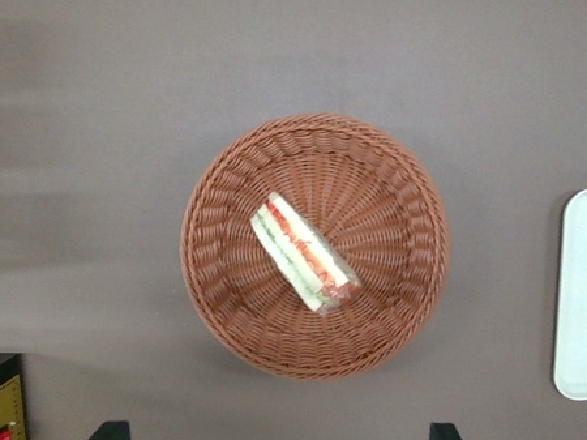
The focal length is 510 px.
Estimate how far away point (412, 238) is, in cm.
58.5
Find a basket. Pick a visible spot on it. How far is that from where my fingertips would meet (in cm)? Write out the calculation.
Where the fingertips would meet: at (284, 430), depth ≈ 16.3 cm
Basket: at (228, 291), depth ≈ 59.6 cm
Forward = object depth - fingertip depth = 59.6 - 16.3 = 43.3 cm
Right of the fingertips ≈ -9.7 cm
Down from the fingertips ≈ -2.4 cm
Straight-line distance = sqrt(forward^2 + right^2 + down^2) = sqrt(43.3^2 + (-9.7)^2 + (-2.4)^2) = 44.4 cm
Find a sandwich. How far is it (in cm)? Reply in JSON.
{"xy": [304, 256], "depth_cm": 50.2}
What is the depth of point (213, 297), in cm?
57.5
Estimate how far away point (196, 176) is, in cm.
59.1
